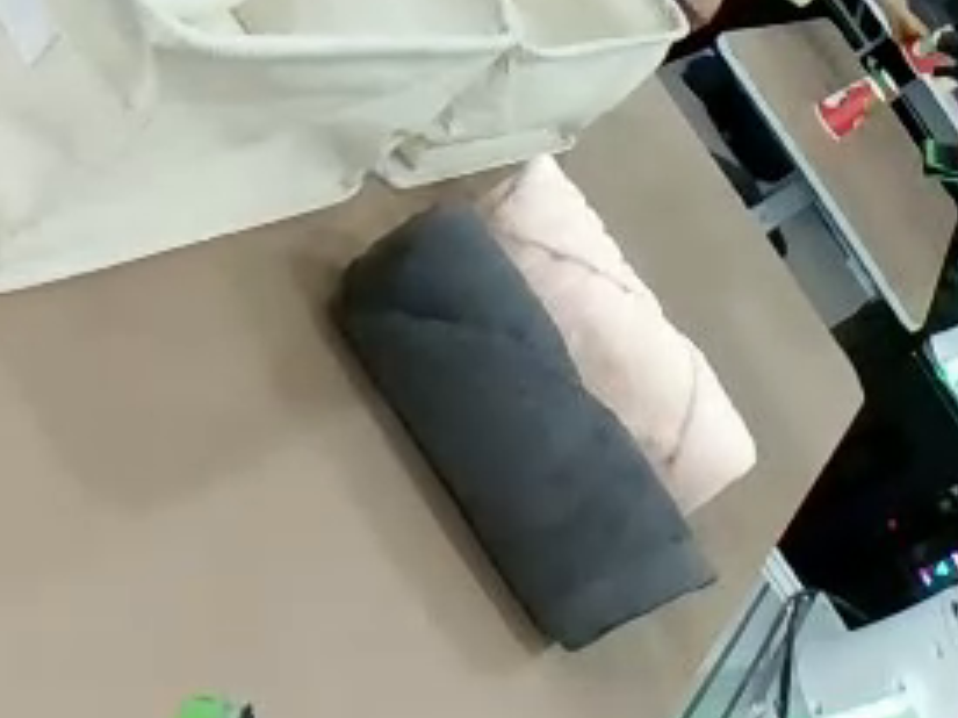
Please tell me the depth of the pale pink towel seen at [642, 367] as seen from the camera. (in cm) Format: JSON
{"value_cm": 69.1}
What's the overall length of the dark grey towel seen at [573, 510]? (in cm) Format: JSON
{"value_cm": 20.2}
Does the dark grey towel seen at [573, 510] stretch wider than 3.2 cm? Format: JSON
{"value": true}
